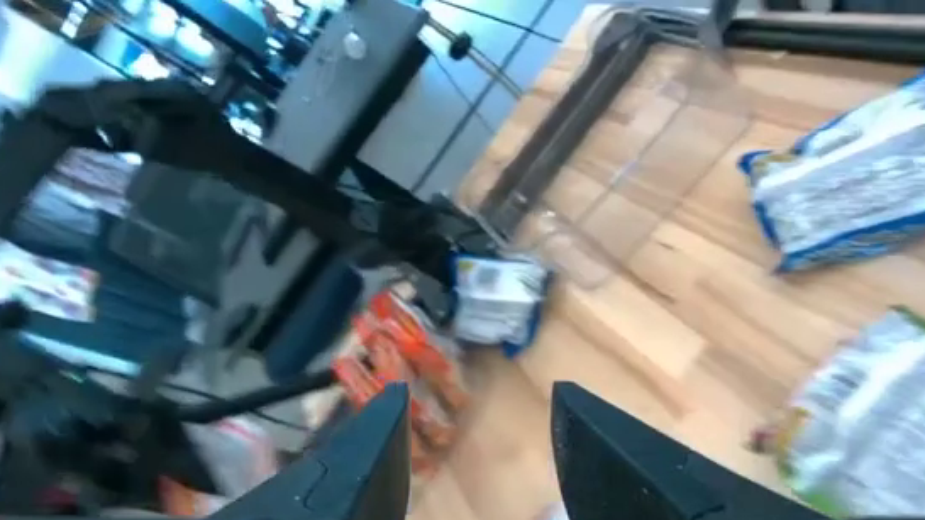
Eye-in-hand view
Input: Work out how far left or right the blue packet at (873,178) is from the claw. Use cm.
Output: right: 27.9 cm
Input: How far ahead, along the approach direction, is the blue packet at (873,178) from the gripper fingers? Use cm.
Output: 27.0 cm
